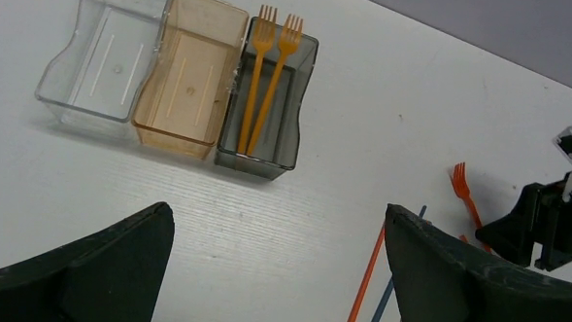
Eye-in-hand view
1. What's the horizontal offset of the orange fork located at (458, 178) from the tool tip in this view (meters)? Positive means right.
0.235
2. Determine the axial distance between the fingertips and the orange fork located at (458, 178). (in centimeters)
24.2
